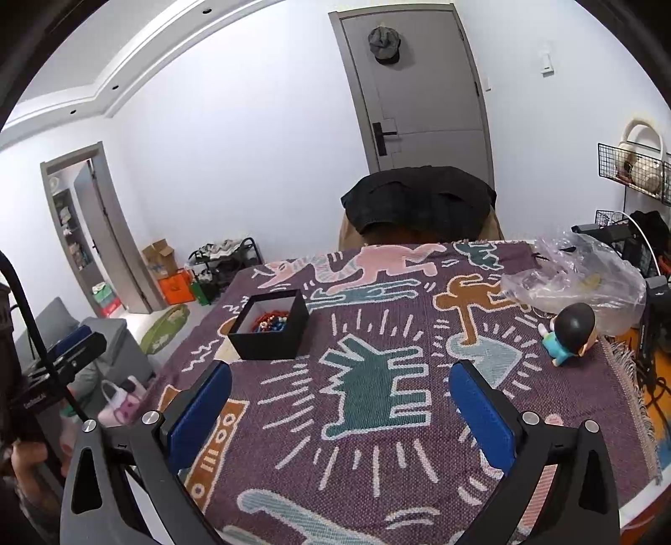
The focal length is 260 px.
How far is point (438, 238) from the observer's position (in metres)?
0.728

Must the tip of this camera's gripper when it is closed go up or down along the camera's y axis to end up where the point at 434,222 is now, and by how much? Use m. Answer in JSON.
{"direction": "up", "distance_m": 0.235}

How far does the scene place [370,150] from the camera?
5.082 ft

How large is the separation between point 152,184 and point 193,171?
56.0 cm

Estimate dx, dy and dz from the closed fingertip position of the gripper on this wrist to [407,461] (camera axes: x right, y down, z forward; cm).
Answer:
(7.0, 14.4, 9.0)

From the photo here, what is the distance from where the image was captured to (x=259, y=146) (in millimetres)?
1617

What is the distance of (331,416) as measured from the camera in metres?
0.291

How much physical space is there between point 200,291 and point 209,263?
1.209 ft

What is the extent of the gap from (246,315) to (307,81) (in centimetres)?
169.0

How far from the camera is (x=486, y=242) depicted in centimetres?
54.6

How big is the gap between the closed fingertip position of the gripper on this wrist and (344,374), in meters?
0.233

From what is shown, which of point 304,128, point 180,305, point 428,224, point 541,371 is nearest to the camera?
point 541,371

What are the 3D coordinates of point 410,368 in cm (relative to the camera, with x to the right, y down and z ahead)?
(9.6, 10.7, 32.9)

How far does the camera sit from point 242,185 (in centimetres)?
180.0

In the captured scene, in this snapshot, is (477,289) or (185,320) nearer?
(477,289)

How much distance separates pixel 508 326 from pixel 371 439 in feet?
0.872

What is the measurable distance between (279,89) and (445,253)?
65.80 inches

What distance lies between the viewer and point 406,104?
132.7cm

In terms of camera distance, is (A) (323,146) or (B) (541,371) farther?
(A) (323,146)

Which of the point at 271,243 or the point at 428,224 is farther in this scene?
the point at 271,243

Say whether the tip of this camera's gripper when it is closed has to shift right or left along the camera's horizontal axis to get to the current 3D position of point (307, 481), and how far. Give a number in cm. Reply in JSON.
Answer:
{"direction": "left", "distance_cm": 3.6}

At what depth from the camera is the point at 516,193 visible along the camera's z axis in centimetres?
118.8

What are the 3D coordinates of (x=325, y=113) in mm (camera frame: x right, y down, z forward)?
(-93, -1174, 1446)

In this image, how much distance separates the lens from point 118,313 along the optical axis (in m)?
2.599

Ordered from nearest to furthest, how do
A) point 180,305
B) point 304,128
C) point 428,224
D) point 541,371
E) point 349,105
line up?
1. point 541,371
2. point 428,224
3. point 349,105
4. point 304,128
5. point 180,305

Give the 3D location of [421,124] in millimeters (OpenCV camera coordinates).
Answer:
(538, -1083, 1391)

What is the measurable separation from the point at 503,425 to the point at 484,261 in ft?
1.708
